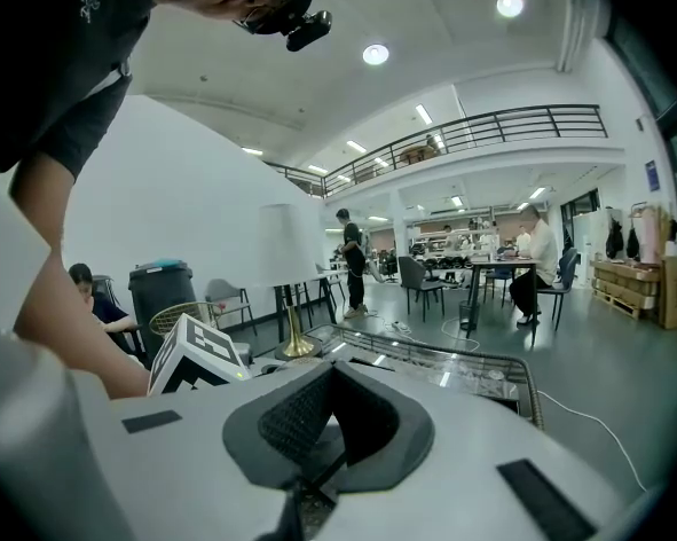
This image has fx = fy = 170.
the spot at pixel column 378, row 245 observed depth (m): 8.78
measured distance the spot at pixel column 376, row 173 to the spot at pixel column 412, row 125 (m): 2.79
the spot at pixel column 378, row 245 to the spot at pixel column 250, row 234 straight line (m): 7.29
point-to-point distance the spot at pixel column 234, row 303–the spot at pixel column 284, row 359 (m): 2.15
farther from lens, the spot at pixel column 234, row 303 or the spot at pixel column 284, row 359: spot at pixel column 234, row 303
